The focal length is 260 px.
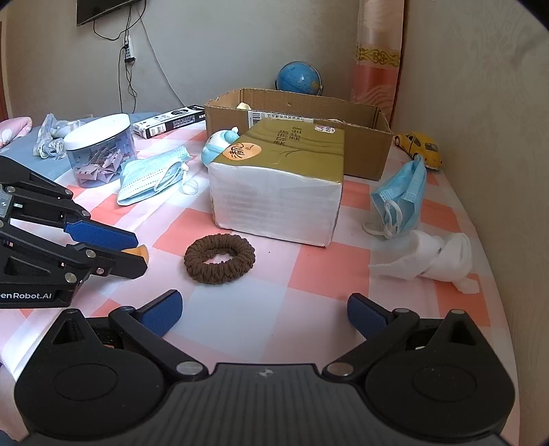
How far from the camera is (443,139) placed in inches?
13.61

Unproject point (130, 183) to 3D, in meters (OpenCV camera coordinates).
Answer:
(-0.140, -0.053, 0.231)

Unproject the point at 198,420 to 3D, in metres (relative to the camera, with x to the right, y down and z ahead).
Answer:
(-0.013, 0.035, 0.038)

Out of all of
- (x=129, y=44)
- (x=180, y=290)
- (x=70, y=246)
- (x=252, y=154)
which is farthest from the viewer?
(x=129, y=44)

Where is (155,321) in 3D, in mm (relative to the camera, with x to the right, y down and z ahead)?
(-51, 39, 103)

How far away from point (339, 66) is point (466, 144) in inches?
39.49

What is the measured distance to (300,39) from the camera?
37.69 inches

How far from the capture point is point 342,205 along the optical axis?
0.242 m

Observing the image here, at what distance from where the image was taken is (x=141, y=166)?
23.7 cm

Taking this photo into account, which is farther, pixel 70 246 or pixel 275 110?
pixel 275 110

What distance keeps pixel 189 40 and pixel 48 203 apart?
56.24 inches

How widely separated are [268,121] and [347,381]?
10.07 inches

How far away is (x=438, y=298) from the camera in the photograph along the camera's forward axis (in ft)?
0.506

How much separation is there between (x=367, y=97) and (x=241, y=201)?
0.774m

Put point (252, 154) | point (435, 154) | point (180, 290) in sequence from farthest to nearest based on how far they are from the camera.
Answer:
point (435, 154), point (252, 154), point (180, 290)

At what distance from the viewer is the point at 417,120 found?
49.9 cm

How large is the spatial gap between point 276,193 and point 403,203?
0.312ft

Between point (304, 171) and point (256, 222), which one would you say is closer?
point (304, 171)

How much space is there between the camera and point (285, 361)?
127 mm

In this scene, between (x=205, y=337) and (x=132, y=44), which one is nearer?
(x=205, y=337)

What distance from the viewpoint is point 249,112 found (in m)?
0.270

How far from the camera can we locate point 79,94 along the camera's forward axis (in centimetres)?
138.0
